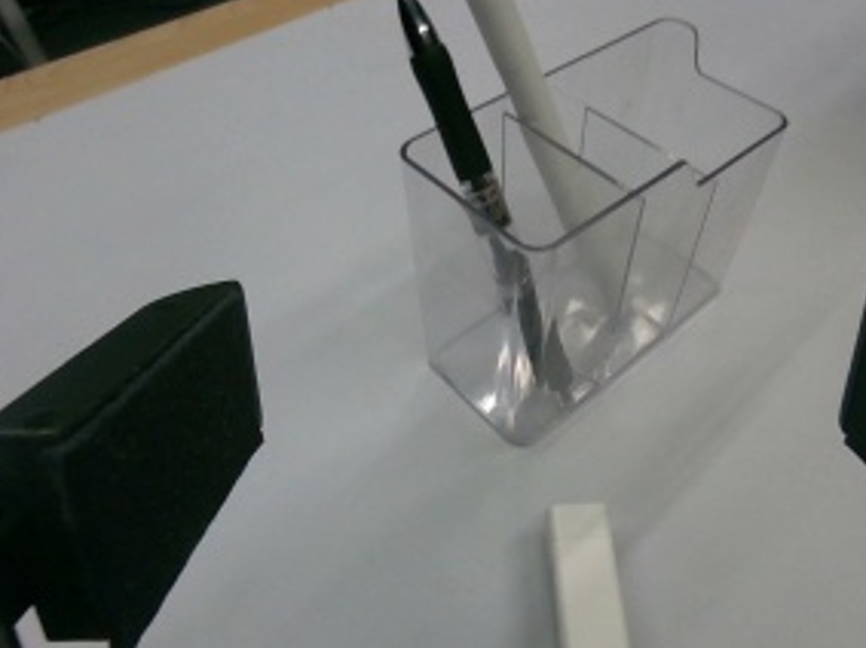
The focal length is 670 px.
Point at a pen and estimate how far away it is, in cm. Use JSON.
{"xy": [429, 56], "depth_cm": 18.2}
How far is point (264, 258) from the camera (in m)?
0.307
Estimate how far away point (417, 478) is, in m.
0.238
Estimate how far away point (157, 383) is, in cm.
6.8
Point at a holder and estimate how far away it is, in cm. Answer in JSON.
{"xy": [555, 291], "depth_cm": 18.2}
